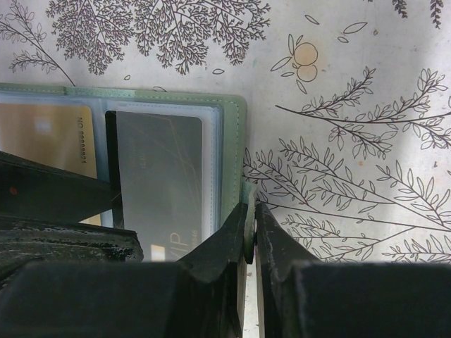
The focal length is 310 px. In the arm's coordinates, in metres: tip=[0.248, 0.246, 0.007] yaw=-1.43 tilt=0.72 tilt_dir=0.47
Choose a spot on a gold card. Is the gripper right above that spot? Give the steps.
Gold card: pixel (45, 135)
Spot straight below the gripper: (253, 207)
Offset right in the picture ~ -0.111 m
Offset up in the picture ~ 0.036 m
Picture right, in the arm's axes = (cos(yaw), sin(yaw)) = (cos(-1.43), sin(-1.43)) = (0.140, -0.990)
Picture up, in the arm's axes = (-sin(yaw), cos(yaw)) = (0.990, 0.140)
Move = offset right * picture right + offset up * picture up = -0.111 * (0.140, -0.990) + 0.036 * (0.990, 0.140) = (0.020, 0.115) m
New position = tip + move = (0.248, 0.246) + (0.020, 0.115) = (0.268, 0.361) m
Length of the move = sqrt(0.020**2 + 0.115**2) = 0.117 m
Lined up (within 0.02 m)? 0.117 >= 0.02, so no
